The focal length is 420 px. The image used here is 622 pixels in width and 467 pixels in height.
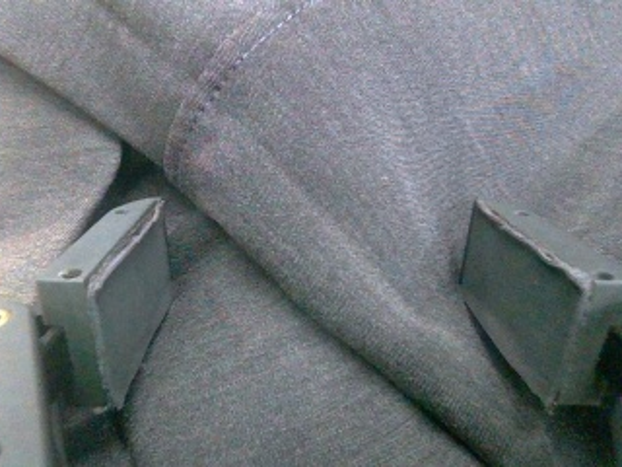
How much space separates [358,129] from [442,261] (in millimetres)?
41

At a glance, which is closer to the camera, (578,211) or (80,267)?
(80,267)

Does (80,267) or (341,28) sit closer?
(80,267)

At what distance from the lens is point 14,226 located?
102 millimetres

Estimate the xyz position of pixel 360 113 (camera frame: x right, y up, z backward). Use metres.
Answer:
(0.014, 0.033, -0.118)

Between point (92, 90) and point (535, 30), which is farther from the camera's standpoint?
point (535, 30)

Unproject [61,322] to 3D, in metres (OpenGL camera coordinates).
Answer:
(-0.042, -0.015, -0.069)

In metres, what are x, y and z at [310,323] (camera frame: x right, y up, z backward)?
(0.000, -0.022, -0.102)

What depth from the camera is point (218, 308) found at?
0.103 metres

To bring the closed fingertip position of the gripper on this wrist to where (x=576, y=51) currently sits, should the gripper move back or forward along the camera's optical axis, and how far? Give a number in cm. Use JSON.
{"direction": "forward", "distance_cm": 4.5}

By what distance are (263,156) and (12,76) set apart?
0.290 feet

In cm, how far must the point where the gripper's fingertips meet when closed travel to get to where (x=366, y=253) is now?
1.7

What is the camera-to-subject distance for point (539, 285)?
0.267 ft

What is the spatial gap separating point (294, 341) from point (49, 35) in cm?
10.6

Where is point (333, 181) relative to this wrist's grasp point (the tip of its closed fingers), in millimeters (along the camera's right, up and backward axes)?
(6, 9, 0)

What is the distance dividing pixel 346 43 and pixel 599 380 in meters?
0.100

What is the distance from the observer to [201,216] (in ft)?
0.378

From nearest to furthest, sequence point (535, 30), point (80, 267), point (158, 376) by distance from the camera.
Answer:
point (80, 267), point (158, 376), point (535, 30)

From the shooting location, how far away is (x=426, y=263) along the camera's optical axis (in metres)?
0.107

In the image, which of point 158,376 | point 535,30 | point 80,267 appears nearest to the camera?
point 80,267

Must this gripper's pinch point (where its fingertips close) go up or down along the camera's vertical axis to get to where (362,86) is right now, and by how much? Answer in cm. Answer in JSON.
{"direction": "up", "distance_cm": 3.7}

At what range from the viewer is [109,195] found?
117 mm

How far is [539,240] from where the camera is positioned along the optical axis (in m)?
0.083

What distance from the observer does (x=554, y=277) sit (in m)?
0.077

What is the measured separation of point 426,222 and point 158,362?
7.5 centimetres

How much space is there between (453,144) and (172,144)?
0.267ft

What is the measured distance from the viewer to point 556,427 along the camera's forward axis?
8.9 centimetres
